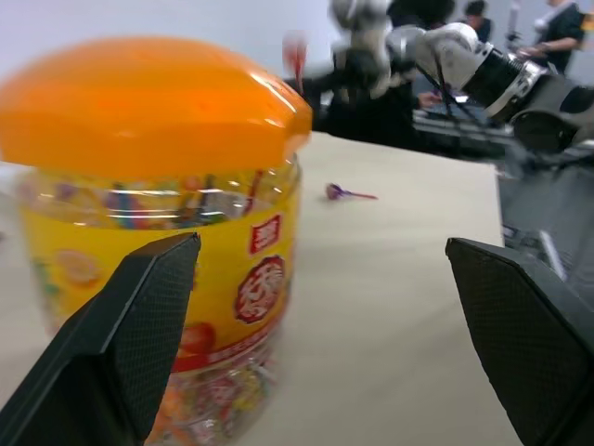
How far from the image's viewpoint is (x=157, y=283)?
7.2 cm

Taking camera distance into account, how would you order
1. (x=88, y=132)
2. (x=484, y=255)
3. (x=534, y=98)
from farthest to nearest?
(x=534, y=98)
(x=88, y=132)
(x=484, y=255)

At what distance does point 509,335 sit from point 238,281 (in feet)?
0.369

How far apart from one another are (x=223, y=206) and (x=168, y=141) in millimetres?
33

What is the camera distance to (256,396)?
8.70 inches

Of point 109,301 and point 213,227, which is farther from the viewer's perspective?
point 213,227

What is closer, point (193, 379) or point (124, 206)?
point (124, 206)

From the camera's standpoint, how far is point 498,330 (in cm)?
7.6

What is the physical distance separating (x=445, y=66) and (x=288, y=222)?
1.077 feet

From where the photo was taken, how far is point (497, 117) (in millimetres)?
407

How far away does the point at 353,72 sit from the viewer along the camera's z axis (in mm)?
384

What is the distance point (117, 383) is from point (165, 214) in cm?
8.3

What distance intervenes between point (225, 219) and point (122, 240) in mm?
38

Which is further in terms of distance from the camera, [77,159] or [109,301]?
[77,159]

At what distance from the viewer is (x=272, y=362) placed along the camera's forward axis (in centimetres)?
22.0

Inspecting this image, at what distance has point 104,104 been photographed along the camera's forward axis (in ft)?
0.382

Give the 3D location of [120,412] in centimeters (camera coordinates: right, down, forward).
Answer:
(-3.0, 3.1, 6.1)

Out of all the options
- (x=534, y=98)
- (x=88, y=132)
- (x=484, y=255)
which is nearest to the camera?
(x=484, y=255)

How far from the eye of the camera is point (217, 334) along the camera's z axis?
0.559ft

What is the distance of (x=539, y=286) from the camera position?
67mm

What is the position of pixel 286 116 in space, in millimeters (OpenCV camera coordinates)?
(-4, -43, 146)

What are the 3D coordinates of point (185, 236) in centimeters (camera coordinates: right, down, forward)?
(-2.9, 0.3, 9.4)
